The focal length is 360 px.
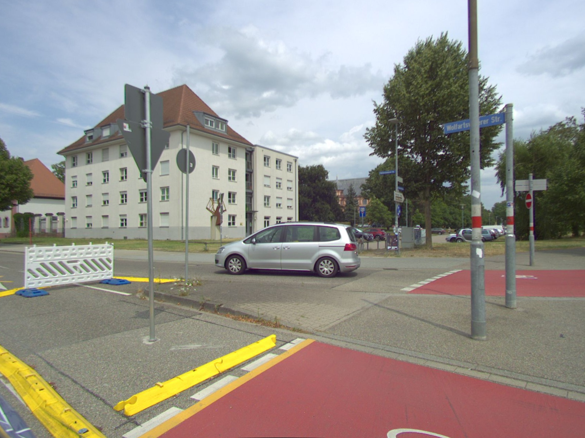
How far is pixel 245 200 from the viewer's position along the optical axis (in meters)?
46.0

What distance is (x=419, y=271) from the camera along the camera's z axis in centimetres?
1301

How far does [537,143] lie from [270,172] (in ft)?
100

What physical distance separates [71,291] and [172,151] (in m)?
31.1

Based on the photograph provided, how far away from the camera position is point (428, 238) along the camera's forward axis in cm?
2643

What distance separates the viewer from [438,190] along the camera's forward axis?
22.1 metres

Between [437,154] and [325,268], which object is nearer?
[325,268]

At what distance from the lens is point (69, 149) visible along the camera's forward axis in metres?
49.2

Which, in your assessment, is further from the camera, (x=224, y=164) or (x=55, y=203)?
(x=55, y=203)

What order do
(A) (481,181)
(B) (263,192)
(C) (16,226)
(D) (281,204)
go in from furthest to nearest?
(C) (16,226) → (D) (281,204) → (B) (263,192) → (A) (481,181)

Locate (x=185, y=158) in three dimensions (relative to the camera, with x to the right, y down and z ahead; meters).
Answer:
(-2.52, -1.38, 8.52)

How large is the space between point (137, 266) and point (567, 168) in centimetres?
3220

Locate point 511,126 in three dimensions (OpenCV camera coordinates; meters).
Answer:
(3.91, -1.62, 6.63)

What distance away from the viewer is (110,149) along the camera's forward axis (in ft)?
144

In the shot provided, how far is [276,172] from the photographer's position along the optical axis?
52.2m

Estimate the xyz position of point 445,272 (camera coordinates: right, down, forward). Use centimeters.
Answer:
(512, 176, 1239)

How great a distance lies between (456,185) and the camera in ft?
65.6

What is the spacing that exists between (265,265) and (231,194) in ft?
111

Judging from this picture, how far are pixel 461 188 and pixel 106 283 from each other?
17737 millimetres

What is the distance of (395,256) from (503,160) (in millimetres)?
27902

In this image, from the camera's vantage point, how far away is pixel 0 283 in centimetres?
1019

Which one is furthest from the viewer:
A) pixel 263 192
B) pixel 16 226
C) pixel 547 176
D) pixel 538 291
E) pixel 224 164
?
pixel 16 226
